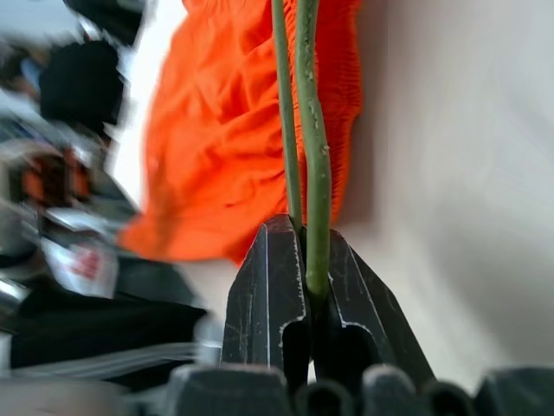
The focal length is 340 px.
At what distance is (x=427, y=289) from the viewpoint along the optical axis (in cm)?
13.1

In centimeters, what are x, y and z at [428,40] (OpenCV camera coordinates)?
(6.5, -7.0, 14.2)

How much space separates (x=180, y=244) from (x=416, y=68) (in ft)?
0.76

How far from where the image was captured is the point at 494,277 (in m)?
0.11

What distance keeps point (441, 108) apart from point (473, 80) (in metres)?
0.01

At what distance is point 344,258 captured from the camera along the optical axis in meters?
0.07

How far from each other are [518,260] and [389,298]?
0.07 meters

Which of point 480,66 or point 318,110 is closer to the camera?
point 318,110

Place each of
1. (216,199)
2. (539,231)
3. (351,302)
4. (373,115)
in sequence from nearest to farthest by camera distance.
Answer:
(351,302)
(539,231)
(373,115)
(216,199)

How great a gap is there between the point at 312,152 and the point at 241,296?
30 mm

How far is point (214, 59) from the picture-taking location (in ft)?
0.90

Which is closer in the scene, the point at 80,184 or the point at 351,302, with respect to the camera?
the point at 351,302

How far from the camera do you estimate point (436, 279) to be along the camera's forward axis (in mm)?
128

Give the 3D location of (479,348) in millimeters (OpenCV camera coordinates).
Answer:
(70, 48, 114)

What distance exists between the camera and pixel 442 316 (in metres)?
0.12

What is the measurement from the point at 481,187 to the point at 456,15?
7.1 cm

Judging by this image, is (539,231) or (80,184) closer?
(539,231)

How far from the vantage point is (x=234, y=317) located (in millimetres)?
61

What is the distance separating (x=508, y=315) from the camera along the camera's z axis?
11.0cm

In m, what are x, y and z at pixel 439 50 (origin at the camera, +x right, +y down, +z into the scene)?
(0.068, -0.064, 0.138)

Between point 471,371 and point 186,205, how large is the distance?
244 mm

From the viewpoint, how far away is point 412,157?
5.55 inches

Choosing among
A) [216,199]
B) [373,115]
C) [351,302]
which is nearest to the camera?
[351,302]
